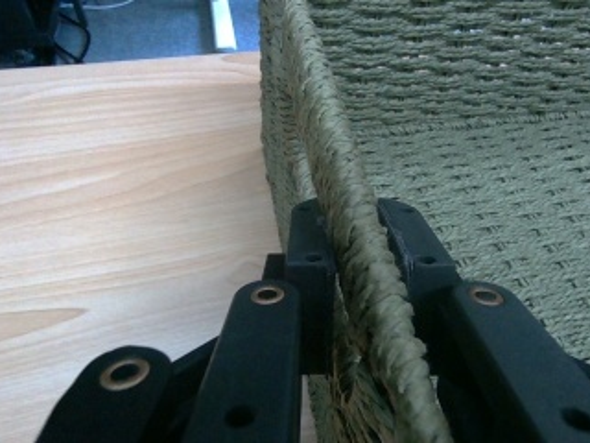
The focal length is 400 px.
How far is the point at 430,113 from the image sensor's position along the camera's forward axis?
0.24 m

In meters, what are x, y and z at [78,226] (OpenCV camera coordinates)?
(-0.108, 0.002, 0.203)

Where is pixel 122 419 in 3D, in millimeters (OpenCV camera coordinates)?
(-22, 26, 52)

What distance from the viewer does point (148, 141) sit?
0.797 ft

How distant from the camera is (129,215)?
8.15 inches

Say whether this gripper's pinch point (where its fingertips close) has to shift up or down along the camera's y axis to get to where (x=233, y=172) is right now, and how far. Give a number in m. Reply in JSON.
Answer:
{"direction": "up", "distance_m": 0.034}

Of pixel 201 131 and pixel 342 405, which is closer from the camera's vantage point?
pixel 342 405

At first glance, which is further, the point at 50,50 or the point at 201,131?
the point at 50,50

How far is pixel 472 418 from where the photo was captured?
0.06 m

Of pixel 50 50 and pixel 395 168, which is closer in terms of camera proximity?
pixel 395 168

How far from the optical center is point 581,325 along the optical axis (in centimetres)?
17.0

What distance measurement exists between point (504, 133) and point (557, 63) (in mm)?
47

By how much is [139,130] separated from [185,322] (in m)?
0.13

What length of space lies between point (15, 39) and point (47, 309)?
133.1 cm

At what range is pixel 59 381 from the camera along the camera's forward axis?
15.9cm

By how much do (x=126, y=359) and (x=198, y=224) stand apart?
0.471ft

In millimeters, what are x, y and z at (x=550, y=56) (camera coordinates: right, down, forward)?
(146, -95, 220)

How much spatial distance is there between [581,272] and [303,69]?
16.9 centimetres

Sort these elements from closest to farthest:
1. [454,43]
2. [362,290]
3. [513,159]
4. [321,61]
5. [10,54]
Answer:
[362,290], [321,61], [454,43], [513,159], [10,54]

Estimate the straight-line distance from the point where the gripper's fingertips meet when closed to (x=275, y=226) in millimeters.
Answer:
96

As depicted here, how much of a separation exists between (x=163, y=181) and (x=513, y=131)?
212 millimetres

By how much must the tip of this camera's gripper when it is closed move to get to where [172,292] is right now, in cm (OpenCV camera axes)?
(-7.1, 2.5, 6.9)

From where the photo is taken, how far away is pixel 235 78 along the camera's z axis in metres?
0.29

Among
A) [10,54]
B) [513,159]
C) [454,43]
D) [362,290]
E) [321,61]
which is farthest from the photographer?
[10,54]

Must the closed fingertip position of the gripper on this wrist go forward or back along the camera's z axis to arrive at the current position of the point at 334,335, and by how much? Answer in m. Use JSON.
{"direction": "back", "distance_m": 0.026}

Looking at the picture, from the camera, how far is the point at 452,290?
0.07 m

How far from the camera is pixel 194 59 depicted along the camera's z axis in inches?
11.73
